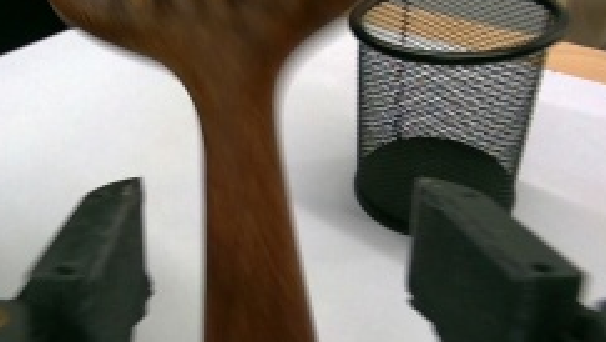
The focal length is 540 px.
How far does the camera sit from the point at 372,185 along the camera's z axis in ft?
0.915

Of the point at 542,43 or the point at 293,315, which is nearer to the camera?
the point at 293,315

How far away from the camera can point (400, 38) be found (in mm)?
285

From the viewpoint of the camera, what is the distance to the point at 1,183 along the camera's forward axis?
1.067ft

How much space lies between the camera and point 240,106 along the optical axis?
107 mm

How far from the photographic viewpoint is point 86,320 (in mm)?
63

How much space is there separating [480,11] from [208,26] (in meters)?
0.202

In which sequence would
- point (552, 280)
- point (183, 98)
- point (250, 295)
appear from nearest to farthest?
point (552, 280) < point (250, 295) < point (183, 98)

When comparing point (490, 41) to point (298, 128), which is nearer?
point (490, 41)

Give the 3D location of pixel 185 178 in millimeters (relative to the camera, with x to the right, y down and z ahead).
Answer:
(-72, 5, 323)

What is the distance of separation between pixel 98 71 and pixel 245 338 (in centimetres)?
40.5

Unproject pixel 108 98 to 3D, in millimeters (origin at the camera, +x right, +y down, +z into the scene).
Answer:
(-153, -57, 411)

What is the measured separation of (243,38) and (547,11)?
0.190 m

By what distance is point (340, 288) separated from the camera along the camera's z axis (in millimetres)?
252

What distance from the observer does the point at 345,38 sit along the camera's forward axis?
473 millimetres

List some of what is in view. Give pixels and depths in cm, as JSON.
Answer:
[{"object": "pen cup", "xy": [452, 98], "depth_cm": 23.2}]

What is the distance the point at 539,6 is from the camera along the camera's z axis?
0.256 meters

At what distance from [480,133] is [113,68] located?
0.324 metres
